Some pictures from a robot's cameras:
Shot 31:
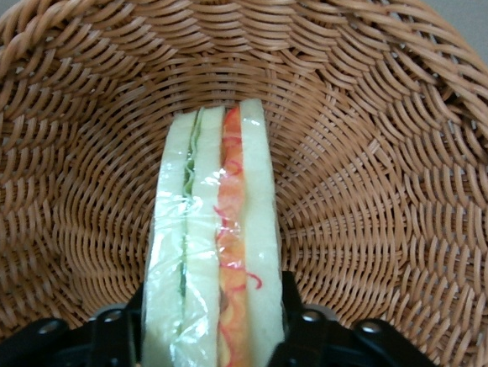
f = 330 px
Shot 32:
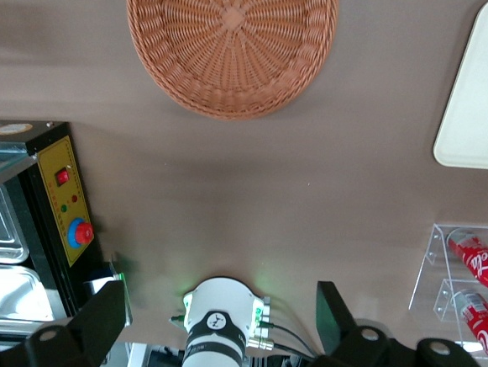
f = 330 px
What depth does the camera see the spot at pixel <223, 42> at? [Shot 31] 0.160 m
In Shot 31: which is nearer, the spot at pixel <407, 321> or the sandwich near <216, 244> The sandwich near <216, 244>
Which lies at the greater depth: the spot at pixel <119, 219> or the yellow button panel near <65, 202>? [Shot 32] The spot at pixel <119, 219>
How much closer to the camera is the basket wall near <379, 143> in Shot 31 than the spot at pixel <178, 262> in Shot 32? 0.551 m
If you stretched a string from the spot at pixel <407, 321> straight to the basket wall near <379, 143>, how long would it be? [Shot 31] 0.110 m
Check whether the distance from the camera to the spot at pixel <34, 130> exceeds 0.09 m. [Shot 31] Yes
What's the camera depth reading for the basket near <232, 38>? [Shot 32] 0.505 m
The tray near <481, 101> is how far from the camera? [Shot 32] 0.523 m
